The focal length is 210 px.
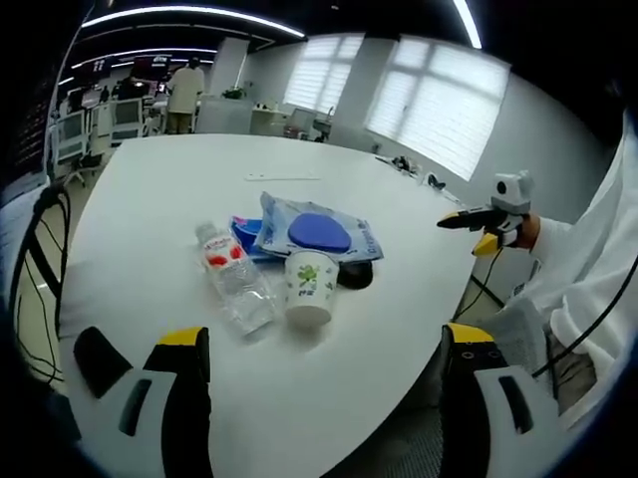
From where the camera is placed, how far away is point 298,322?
0.235 metres

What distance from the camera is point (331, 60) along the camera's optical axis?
2.881 metres

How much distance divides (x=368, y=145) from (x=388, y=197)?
1336mm

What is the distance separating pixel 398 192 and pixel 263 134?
285.7 cm

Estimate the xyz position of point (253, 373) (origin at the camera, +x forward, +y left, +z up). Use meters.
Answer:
(0.177, 0.075, -0.143)

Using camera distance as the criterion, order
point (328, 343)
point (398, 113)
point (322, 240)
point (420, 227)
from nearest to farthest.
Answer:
point (328, 343) → point (322, 240) → point (420, 227) → point (398, 113)

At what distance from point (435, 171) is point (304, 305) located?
8.495ft

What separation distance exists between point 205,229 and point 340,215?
0.246 metres

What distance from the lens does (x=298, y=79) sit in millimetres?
3528

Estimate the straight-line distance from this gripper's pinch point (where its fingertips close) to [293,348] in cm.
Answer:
12.8

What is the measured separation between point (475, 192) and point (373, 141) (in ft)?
4.324

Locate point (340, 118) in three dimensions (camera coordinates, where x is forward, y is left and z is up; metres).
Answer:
(3.036, -0.249, 1.944)

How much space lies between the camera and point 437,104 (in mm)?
1968

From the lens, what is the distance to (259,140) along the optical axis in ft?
3.104

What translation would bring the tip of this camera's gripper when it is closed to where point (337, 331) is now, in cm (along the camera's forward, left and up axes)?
(13.4, -1.9, -7.3)

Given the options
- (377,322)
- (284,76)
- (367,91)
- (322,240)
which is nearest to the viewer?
(377,322)

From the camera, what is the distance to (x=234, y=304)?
21.0 cm

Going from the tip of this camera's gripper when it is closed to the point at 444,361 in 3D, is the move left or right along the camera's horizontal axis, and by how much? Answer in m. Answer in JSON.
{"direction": "right", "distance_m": 0.060}

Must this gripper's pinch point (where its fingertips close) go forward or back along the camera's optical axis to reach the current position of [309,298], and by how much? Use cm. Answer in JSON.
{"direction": "forward", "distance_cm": 9.9}

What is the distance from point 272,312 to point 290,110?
4.588 metres

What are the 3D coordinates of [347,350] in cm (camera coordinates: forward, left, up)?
(23.8, -2.8, -14.2)

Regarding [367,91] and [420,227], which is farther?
[367,91]

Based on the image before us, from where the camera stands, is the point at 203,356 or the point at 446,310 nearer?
the point at 203,356

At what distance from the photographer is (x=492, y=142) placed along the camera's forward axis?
1626 mm

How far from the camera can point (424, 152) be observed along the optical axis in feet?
7.484

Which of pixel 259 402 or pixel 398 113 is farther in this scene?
pixel 398 113

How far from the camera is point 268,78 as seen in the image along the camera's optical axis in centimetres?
415.9
